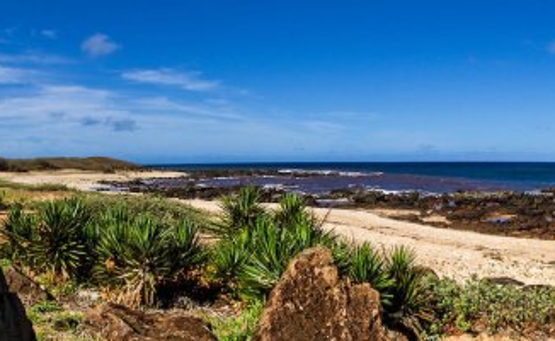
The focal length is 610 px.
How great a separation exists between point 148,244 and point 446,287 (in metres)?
6.34

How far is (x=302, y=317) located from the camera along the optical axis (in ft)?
27.3

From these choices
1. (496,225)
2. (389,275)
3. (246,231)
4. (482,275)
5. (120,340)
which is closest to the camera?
(120,340)

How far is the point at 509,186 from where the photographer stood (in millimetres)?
67417

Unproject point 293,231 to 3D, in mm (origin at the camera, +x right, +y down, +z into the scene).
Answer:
(346, 1209, 12264)

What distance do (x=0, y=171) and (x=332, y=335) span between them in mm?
76009

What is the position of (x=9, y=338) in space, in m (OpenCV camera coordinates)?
(-2.68, 1.70, 6.57)

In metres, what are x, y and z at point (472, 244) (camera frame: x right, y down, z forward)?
(8.16, 3.11, 24.88)

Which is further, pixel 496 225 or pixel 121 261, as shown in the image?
pixel 496 225

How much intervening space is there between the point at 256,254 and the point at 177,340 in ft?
10.2

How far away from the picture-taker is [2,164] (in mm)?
78777

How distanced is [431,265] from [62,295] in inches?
444

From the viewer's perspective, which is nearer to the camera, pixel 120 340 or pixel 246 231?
pixel 120 340

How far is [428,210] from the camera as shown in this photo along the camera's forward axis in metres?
41.1

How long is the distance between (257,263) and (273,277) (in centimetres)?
46

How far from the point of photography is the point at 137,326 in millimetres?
8601

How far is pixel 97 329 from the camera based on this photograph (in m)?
8.95

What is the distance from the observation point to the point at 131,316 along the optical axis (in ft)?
29.3

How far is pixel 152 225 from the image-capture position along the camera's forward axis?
11.8m

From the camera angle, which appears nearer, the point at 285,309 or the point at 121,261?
the point at 285,309

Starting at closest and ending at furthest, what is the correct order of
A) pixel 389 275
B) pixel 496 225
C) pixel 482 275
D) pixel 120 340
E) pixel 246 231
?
1. pixel 120 340
2. pixel 389 275
3. pixel 246 231
4. pixel 482 275
5. pixel 496 225

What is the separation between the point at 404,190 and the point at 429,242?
124 ft

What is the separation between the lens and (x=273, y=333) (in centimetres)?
836
